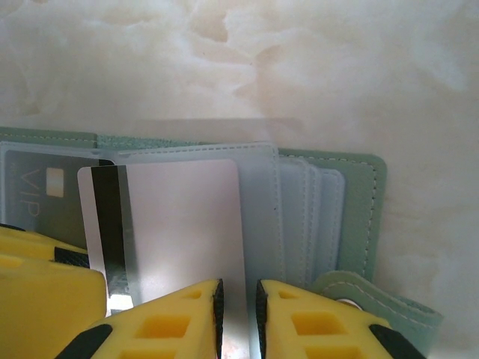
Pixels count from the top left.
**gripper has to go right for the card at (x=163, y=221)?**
No

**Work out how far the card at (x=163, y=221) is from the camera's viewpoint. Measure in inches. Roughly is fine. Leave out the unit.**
4

